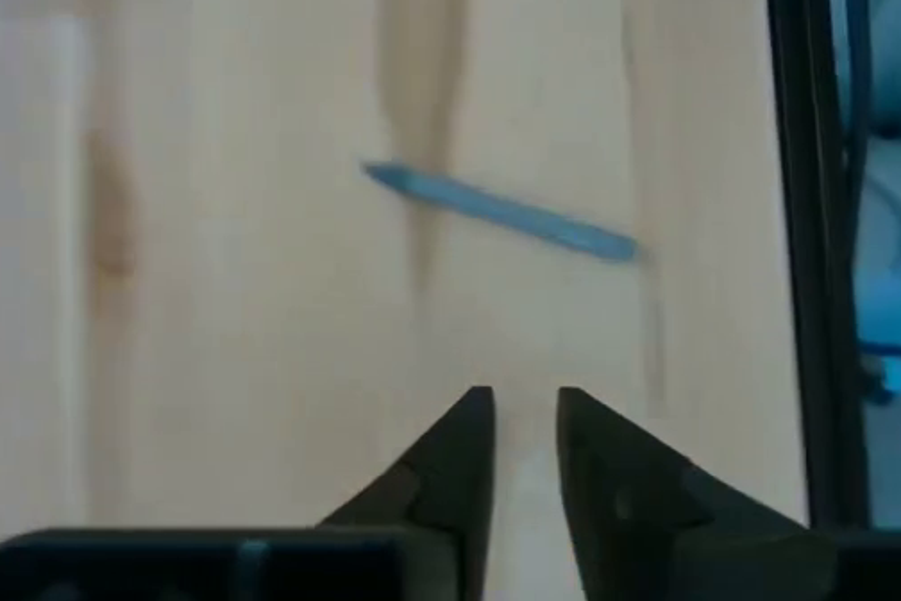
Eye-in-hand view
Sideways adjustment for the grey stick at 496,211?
6 mm to the left to line up with the grey stick at 496,211.
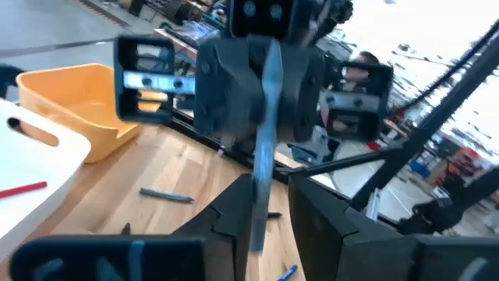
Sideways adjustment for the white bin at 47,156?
256 mm to the left to line up with the white bin at 47,156.
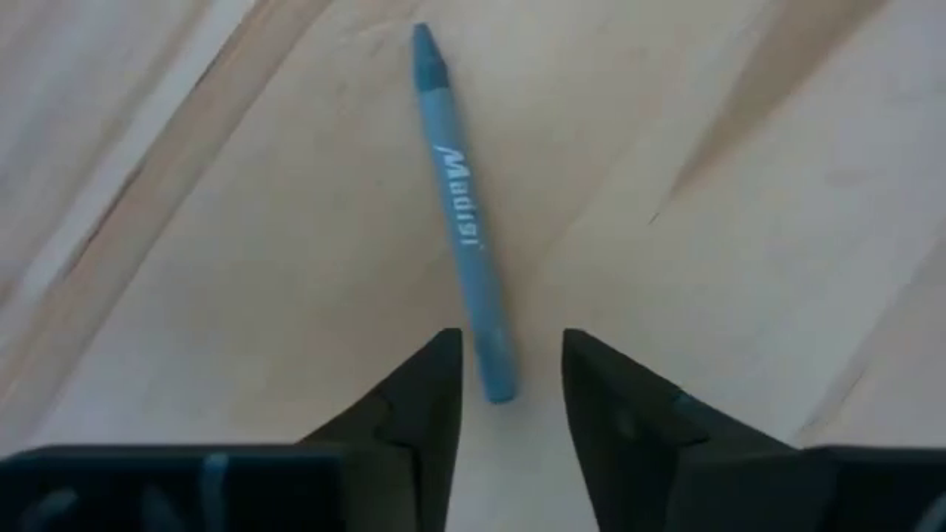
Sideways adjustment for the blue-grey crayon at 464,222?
13 mm to the left to line up with the blue-grey crayon at 464,222.
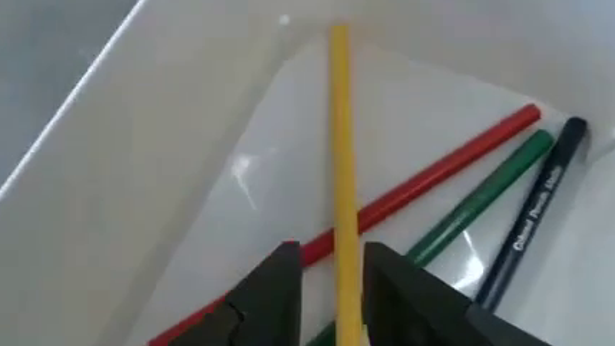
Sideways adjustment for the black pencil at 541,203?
73 mm to the right to line up with the black pencil at 541,203.
